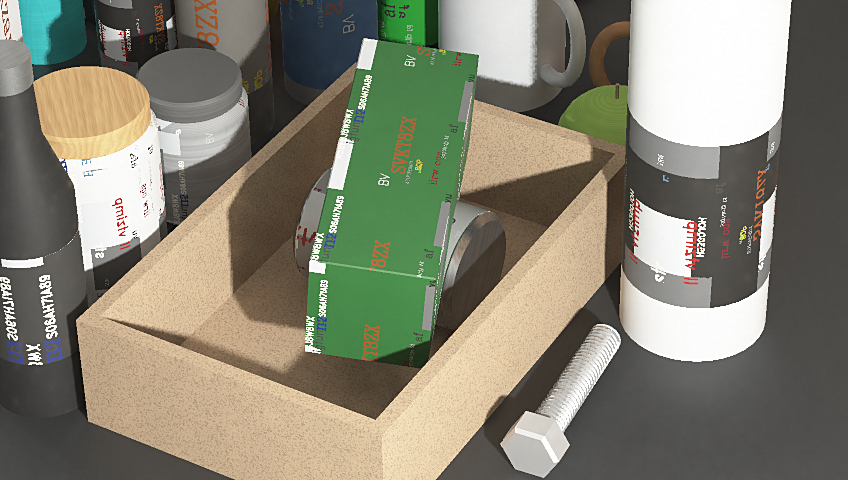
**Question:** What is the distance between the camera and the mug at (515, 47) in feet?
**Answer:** 5.7 feet

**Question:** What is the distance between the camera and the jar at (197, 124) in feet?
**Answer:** 5.3 feet

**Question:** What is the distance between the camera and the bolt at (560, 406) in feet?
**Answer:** 4.9 feet

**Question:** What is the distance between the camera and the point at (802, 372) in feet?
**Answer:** 5.1 feet

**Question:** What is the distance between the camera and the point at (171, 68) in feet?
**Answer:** 5.4 feet

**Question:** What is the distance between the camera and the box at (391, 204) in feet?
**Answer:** 4.9 feet

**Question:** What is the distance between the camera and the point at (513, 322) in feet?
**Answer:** 5.0 feet

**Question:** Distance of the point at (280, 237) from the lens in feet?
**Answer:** 5.4 feet

